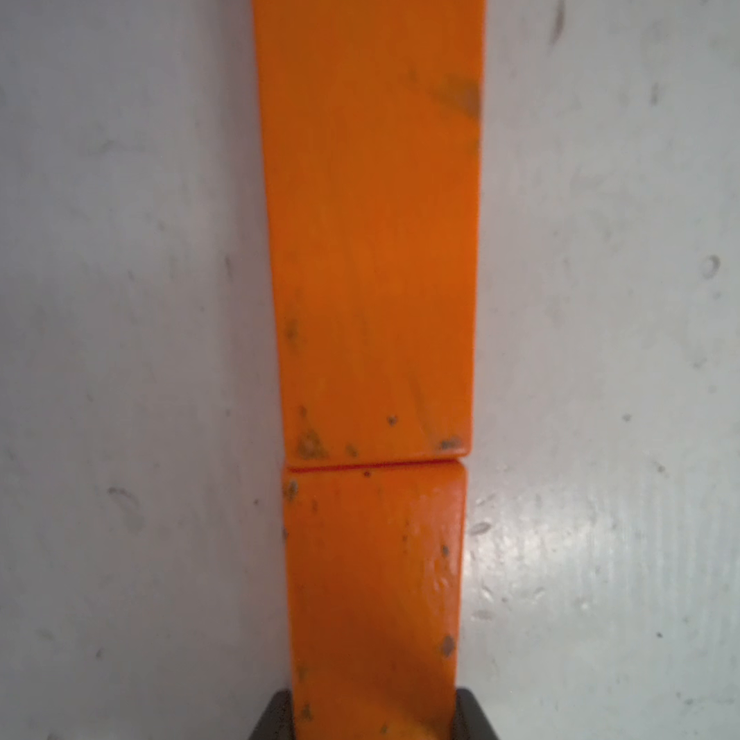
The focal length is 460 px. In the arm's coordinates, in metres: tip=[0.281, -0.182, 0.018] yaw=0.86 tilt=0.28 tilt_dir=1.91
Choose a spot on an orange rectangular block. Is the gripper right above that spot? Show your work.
Orange rectangular block: at (371, 66)
Spot straight below the gripper: (345, 700)
Offset right in the image ≈ 0.002 m
Offset up in the image ≈ 0.101 m
Image right, in the arm's axes = (cos(yaw), sin(yaw)) = (cos(0.86), sin(0.86)) = (0.652, 0.758)
Image up, in the arm's axes = (-sin(yaw), cos(yaw)) = (-0.758, 0.652)
Move = offset right × image right + offset up × image up = 0.002 × (0.652, 0.758) + 0.101 × (-0.758, 0.652) = (-0.075, 0.067) m
New position = tip + move = (0.281, -0.182) + (-0.075, 0.067) = (0.206, -0.115) m
Distance to move = √((-0.075)² + 0.067²) = 0.101 m
Lined up (within 0.02 m)? 0.101 ≥ 0.02, so no
